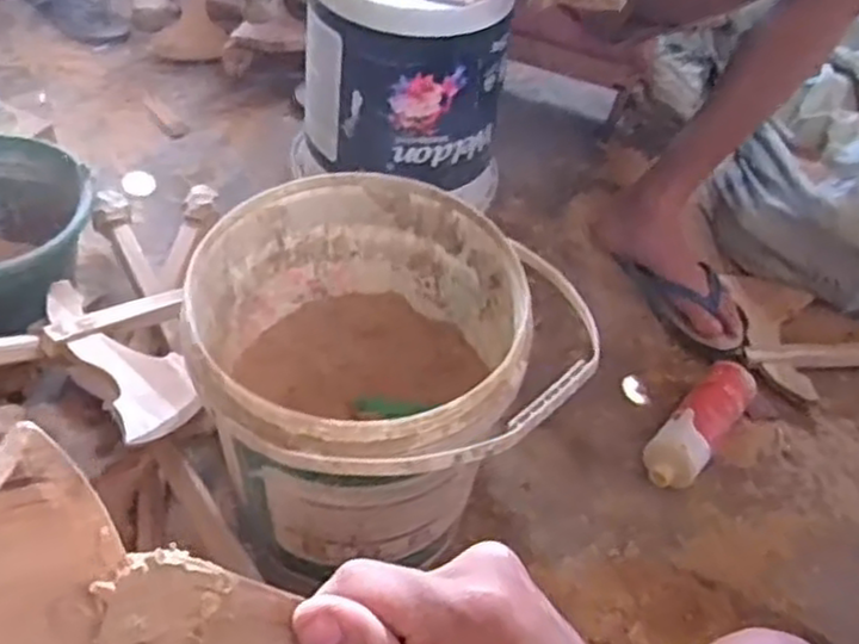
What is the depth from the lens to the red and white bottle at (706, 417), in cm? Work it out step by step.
Edge pixels: (742, 366), (654, 483)
Physical span parallel to the image plane ≈ 18.4 cm
Span in pixels = sqrt((742 - 654)^2 + (483 - 366)^2) = 146 px
Focal length ≈ 840 px
Distance from the camera = focal length * physical span / span in pixels = 840 * 18.4 / 146 = 105.9 cm
